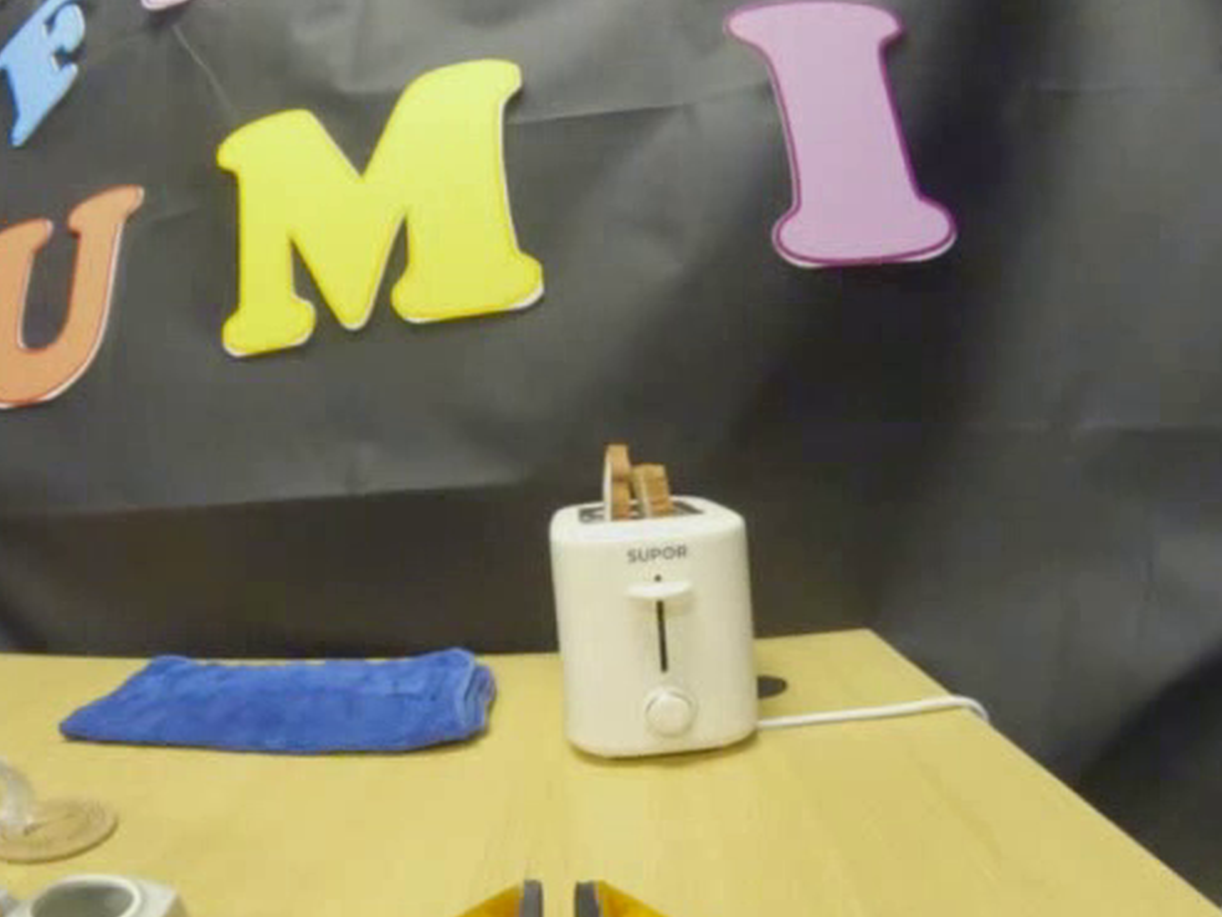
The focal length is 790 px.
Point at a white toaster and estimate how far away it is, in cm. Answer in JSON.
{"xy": [647, 567], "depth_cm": 47.7}
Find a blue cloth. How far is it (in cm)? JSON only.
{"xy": [326, 704], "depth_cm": 59.5}
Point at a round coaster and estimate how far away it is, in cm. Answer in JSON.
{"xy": [73, 823], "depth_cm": 38.5}
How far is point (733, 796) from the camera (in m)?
0.43
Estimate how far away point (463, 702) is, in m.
0.58
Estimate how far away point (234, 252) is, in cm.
77.0
